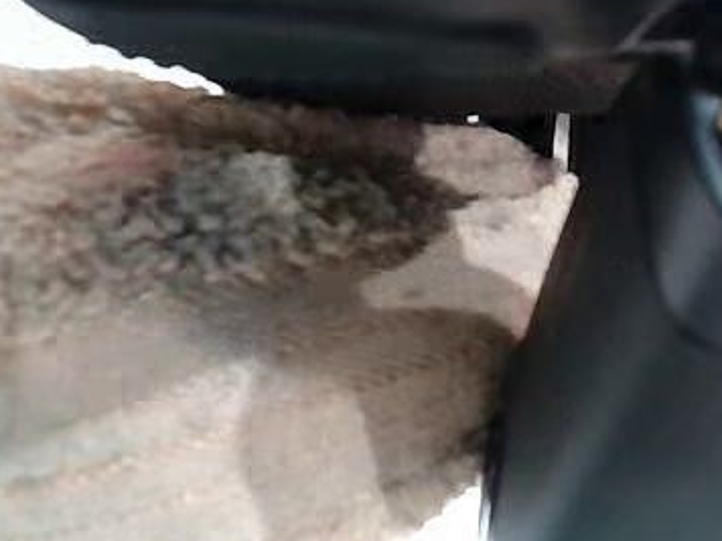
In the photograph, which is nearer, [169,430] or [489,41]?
[489,41]

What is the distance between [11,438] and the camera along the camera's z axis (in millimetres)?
91

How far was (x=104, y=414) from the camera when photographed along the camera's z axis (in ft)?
0.30

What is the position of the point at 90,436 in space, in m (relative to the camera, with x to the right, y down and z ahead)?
(-0.036, 0.023, 0.091)

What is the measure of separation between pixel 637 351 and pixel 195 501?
62mm

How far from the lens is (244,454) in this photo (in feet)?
0.29

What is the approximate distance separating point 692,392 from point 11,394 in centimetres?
8.7

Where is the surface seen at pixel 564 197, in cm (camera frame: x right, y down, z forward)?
(3.1, -1.1, 9.0)

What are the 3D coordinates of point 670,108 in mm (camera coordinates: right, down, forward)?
(27, -14, 50)

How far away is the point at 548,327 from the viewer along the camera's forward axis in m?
0.07

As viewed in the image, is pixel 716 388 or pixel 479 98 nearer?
pixel 716 388

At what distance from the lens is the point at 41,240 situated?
0.10 metres

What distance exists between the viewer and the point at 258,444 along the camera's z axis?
0.09 m

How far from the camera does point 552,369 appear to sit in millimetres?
68

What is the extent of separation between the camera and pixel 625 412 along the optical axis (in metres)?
0.06

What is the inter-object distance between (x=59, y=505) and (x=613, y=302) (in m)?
0.07

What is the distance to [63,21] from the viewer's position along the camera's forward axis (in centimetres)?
6.9

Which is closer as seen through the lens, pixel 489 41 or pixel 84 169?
pixel 489 41

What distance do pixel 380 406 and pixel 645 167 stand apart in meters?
0.05

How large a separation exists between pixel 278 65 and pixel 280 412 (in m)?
0.04
